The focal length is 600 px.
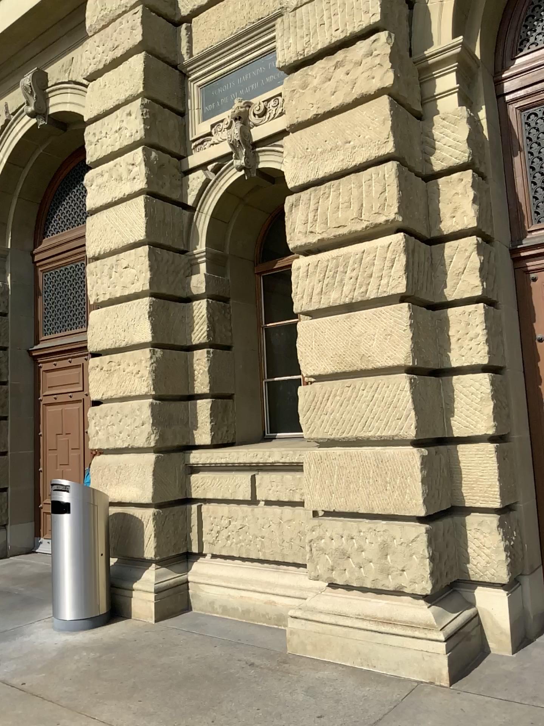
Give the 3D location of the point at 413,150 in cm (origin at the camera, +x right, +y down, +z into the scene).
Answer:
(107, -153, 451)

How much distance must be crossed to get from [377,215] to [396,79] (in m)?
1.03

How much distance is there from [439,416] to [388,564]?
3.61 feet

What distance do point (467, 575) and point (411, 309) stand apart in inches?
78.4

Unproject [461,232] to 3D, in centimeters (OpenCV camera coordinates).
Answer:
(143, -92, 451)

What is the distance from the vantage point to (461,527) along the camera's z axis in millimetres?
4402

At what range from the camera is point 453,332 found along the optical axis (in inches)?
176

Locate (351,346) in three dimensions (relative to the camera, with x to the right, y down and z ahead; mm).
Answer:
(589, -67, 4414)

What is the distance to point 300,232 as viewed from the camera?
4.60 meters

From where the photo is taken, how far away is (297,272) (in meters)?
4.59

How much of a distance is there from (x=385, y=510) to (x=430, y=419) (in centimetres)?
73

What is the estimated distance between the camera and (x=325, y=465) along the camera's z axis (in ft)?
14.6

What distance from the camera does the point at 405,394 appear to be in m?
4.28

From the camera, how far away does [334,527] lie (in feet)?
14.3

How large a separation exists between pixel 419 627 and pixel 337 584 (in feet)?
2.38

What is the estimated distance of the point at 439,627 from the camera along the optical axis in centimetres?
377

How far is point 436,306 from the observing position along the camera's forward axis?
175 inches
